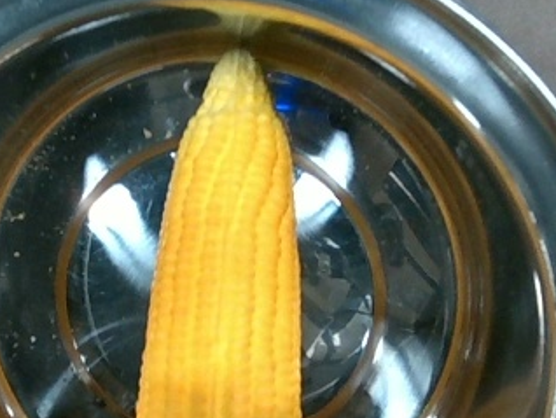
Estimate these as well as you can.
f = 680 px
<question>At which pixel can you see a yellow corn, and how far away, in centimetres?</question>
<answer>(221, 350), 18 centimeters</answer>
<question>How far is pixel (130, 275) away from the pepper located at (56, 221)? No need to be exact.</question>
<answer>I don't see any pepper in this image.</answer>
